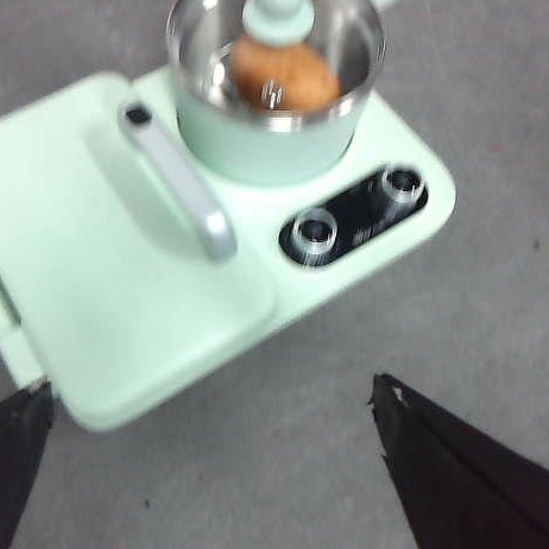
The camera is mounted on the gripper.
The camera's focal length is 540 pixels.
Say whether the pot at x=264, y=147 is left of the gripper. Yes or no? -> no
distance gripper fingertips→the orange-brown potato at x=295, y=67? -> The fingertips are 12.5 in from the orange-brown potato at x=295, y=67.
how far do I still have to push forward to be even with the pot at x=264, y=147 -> 11.4 in along the approach axis.
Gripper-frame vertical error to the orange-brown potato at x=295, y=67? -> In gripper coordinates, the vertical correction needed to align with the orange-brown potato at x=295, y=67 is 2.7 in up.
